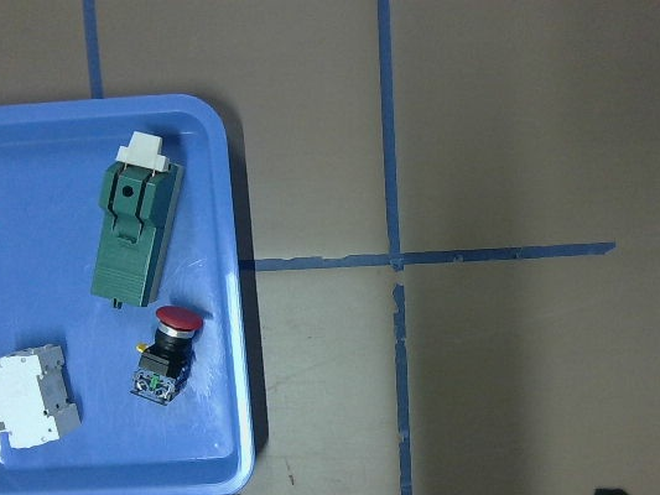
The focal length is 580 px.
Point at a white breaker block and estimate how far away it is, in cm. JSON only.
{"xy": [22, 402], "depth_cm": 47.7}
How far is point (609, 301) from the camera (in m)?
0.505
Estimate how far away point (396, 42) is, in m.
0.459
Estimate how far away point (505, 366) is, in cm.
51.7
